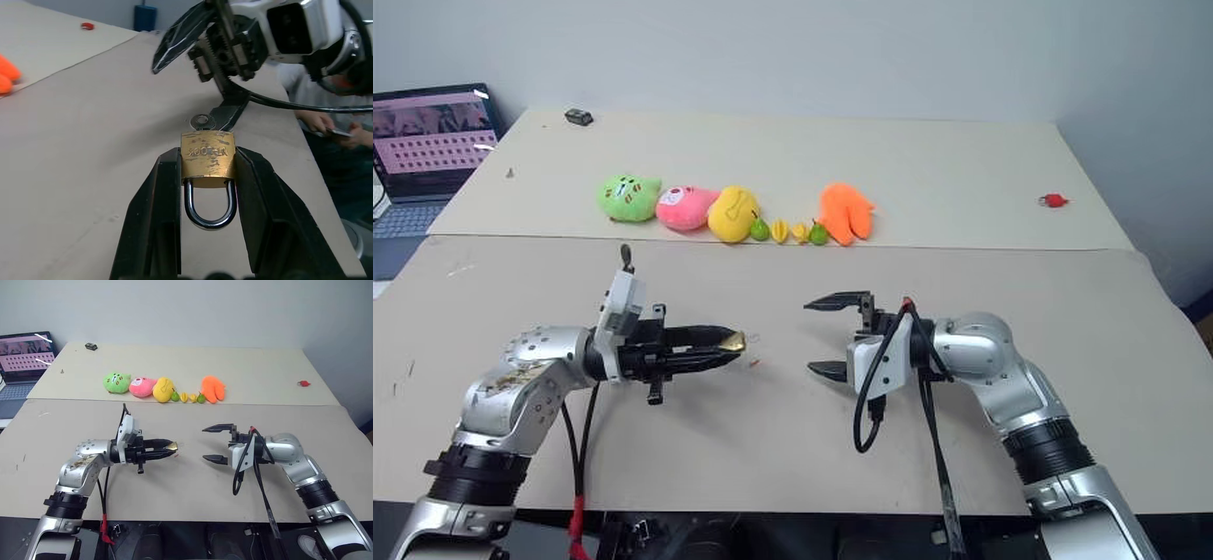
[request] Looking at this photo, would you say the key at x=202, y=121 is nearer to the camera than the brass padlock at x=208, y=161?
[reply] no
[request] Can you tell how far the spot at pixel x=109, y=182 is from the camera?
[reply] 19.6cm
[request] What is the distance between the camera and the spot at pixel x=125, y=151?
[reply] 23.1cm
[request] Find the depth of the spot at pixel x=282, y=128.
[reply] 33.8cm
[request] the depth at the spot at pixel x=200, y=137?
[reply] 9.7cm
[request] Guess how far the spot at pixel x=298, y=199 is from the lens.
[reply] 6.6cm
